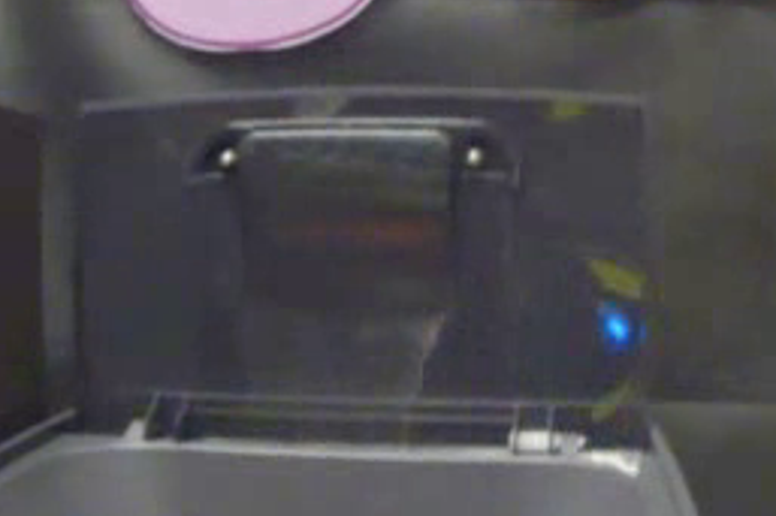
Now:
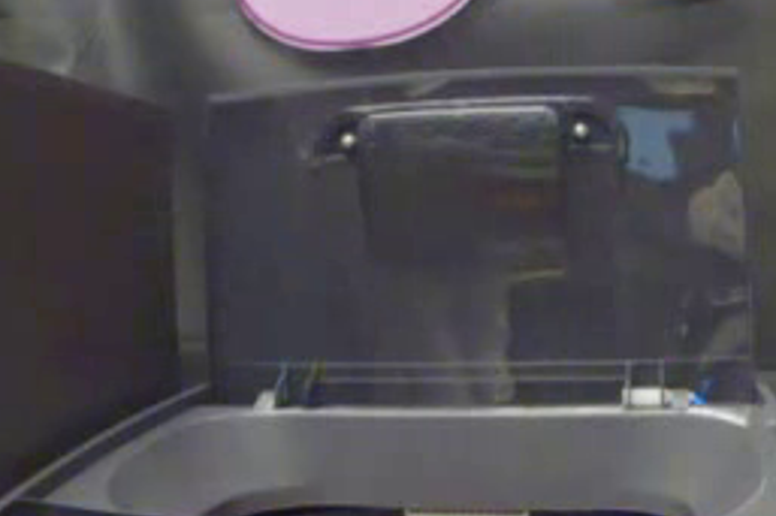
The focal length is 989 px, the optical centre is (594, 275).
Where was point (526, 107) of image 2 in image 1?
[417, 130]
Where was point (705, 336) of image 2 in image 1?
[597, 379]
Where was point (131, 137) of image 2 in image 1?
out of view
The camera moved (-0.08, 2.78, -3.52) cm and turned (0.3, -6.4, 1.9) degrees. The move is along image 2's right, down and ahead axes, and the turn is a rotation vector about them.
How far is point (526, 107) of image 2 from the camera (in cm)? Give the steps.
Match in image 1: (417, 130)
Lens distortion: too large to triangulate
Depth ≈ 59.3 cm
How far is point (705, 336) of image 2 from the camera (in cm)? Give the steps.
Match in image 1: (597, 379)
Lens distortion: too large to triangulate
Depth ≈ 61.4 cm
